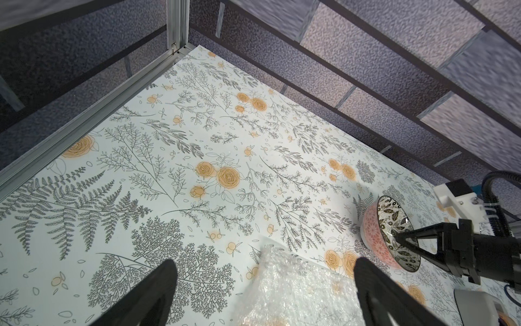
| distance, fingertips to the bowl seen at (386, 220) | 0.35 m |
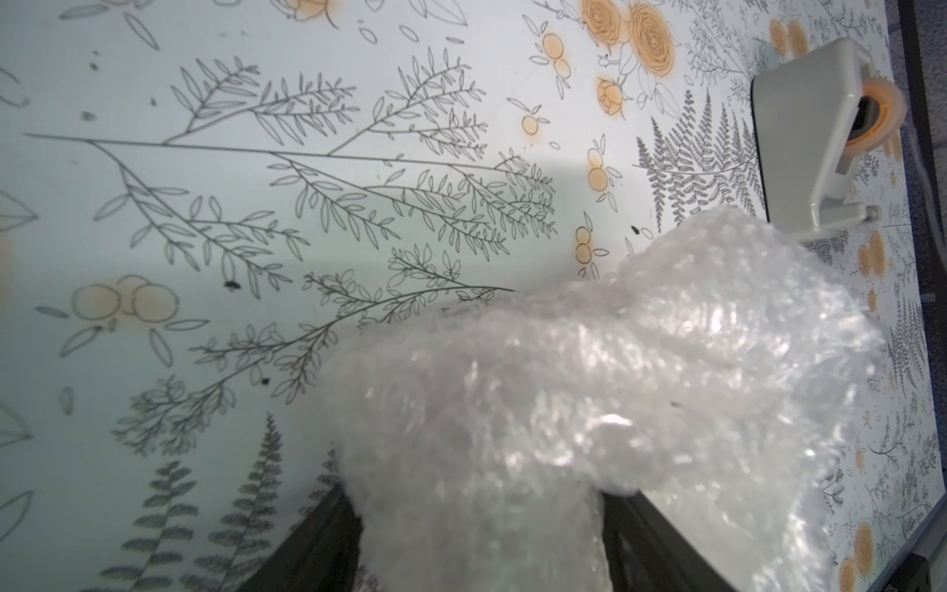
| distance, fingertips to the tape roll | 0.31 m |
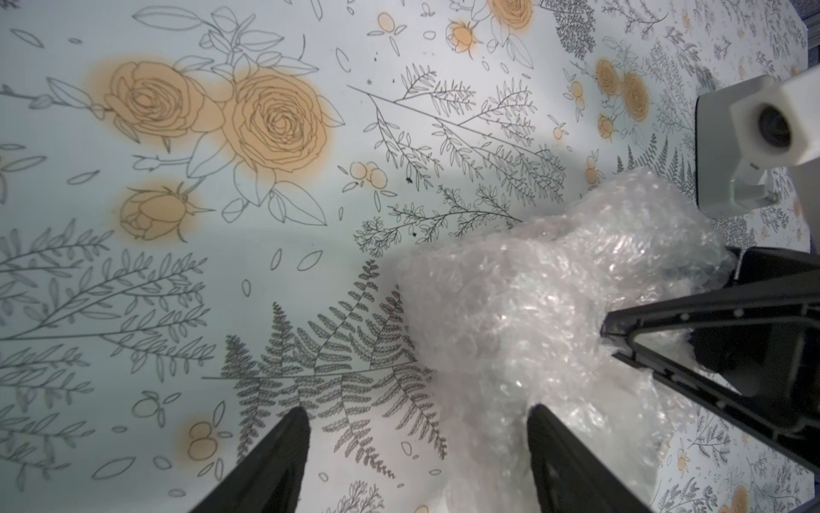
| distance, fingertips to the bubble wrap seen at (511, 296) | 0.05 m |
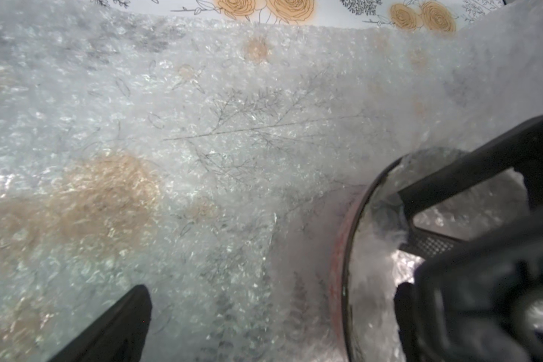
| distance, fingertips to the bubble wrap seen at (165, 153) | 0.08 m |
